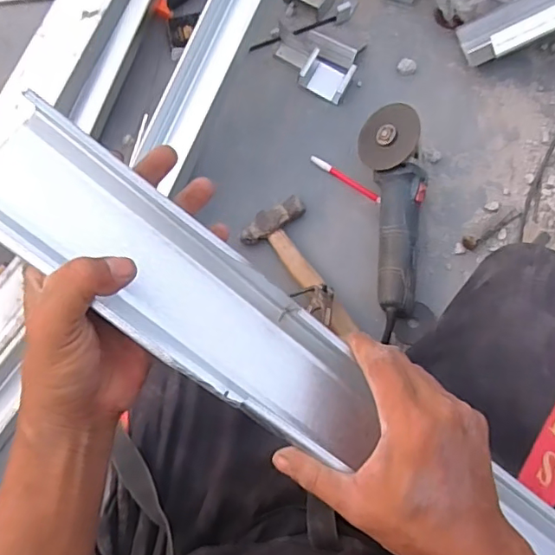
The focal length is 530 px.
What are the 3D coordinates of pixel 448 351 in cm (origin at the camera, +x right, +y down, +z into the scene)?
(16.2, 7.1, 50.0)

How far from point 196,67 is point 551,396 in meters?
0.639

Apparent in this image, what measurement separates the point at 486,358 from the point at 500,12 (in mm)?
658

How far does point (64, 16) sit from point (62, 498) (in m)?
0.664

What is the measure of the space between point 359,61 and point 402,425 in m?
0.760

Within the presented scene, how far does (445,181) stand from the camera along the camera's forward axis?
2.792 ft

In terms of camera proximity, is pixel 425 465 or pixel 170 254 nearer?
pixel 425 465

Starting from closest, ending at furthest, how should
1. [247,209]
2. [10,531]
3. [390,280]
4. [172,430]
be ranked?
[10,531]
[172,430]
[390,280]
[247,209]

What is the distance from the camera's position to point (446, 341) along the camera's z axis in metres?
0.510

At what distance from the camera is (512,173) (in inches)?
33.22

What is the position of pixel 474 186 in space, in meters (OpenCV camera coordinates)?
(0.313, -0.143, 0.843)

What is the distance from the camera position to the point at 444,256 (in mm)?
809

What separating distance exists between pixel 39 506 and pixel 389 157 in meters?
0.640

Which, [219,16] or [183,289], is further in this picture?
[219,16]

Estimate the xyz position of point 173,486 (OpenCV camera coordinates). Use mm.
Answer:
(-94, 189, 473)

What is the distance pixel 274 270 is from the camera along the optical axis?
0.803 meters

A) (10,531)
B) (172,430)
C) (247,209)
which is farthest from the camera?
(247,209)

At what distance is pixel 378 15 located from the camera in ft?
3.075

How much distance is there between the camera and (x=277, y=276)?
799 mm

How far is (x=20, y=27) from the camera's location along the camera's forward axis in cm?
97.0

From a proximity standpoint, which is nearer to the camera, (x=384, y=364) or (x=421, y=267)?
(x=384, y=364)

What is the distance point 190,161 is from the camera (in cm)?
73.6

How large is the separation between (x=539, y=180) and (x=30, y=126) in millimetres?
758
